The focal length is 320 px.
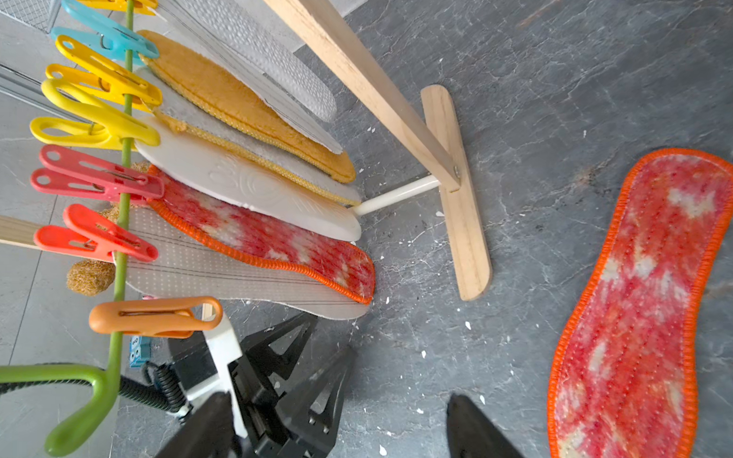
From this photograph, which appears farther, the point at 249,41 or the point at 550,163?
the point at 550,163

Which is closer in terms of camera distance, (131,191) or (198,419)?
(198,419)

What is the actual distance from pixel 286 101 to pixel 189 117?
10.8 cm

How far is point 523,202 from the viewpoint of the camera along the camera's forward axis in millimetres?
303

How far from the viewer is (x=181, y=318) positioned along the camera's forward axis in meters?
0.159

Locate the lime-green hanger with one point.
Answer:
[4,374]

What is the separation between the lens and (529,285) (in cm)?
28.5

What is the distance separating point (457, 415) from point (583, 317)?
0.215 meters

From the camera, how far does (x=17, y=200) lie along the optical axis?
23.23 inches

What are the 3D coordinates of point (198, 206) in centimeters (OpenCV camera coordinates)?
(-11.1, -1.4, 20.2)

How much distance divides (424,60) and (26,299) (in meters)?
0.831

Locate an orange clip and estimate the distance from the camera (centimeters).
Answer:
[150, 319], 14.6 centimeters

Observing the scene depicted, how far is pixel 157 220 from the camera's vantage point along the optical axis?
0.177 metres

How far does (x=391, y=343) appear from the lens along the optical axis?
1.107 feet

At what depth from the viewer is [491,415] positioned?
10.89 inches

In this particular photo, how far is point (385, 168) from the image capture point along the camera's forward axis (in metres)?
0.395

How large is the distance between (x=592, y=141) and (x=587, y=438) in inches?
8.50

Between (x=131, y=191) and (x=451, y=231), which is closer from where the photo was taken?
(x=131, y=191)

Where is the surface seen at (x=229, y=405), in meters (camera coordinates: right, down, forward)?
(-0.040, 0.048, 0.090)
